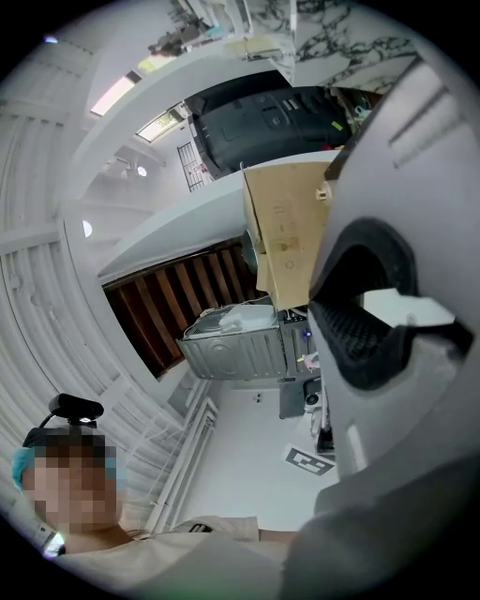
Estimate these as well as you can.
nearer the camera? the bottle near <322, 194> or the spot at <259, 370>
bottle near <322, 194>
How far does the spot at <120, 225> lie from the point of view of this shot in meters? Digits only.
4.18
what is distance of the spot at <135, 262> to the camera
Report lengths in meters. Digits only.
1.40
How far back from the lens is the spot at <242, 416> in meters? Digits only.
2.01
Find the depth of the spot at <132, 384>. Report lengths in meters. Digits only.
1.14
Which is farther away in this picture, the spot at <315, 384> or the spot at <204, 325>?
spot at <315, 384>
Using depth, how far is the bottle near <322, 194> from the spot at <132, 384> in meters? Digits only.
1.98
